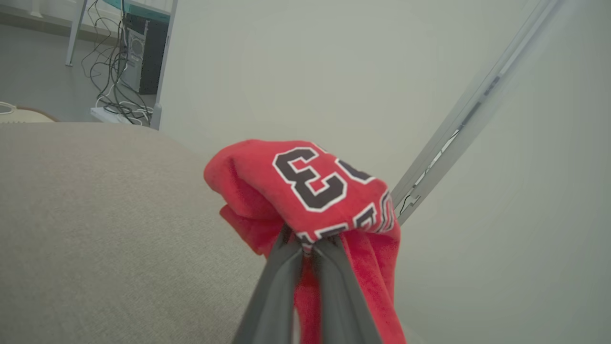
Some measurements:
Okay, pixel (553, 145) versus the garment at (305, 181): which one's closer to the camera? the garment at (305, 181)
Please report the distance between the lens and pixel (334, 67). 63.1 cm
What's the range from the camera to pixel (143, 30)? 116.1 cm
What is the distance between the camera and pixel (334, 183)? 8.0 cm
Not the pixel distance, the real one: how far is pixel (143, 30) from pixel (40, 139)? 110.2 cm
